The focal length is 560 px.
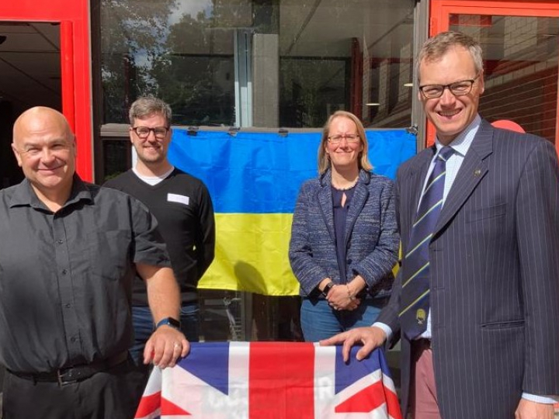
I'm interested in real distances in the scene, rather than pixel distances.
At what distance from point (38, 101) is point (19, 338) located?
37.1 ft

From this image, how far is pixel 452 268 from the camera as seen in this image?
6.01ft

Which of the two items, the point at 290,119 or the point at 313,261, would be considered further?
the point at 290,119

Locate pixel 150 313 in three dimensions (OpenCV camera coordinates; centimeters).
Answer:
(-75, 61, 324)

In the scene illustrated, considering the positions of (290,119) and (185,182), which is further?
(290,119)

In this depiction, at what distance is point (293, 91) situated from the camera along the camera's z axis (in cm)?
432

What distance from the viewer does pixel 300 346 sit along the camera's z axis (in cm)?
211

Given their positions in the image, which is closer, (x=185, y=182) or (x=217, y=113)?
(x=185, y=182)

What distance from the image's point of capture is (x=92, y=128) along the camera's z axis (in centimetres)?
391

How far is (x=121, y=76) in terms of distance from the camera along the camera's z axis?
4083 millimetres

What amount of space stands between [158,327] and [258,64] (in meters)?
2.69

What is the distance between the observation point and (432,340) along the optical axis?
193 centimetres

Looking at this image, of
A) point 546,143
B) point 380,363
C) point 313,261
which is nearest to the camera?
point 546,143

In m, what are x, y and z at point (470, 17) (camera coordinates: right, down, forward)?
(1.42, -1.43, 4.13)

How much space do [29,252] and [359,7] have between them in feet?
10.7

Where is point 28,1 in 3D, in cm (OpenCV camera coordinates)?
(-170, -141, 379)

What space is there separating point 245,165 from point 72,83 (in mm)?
1323

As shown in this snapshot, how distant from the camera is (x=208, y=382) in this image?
208 cm

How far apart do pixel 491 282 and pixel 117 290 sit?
138 cm

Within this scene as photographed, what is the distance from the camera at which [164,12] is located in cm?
420

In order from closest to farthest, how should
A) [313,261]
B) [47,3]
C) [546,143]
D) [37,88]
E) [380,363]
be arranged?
1. [546,143]
2. [380,363]
3. [313,261]
4. [47,3]
5. [37,88]

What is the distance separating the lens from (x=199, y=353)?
6.84 feet

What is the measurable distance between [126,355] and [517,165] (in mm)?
1650
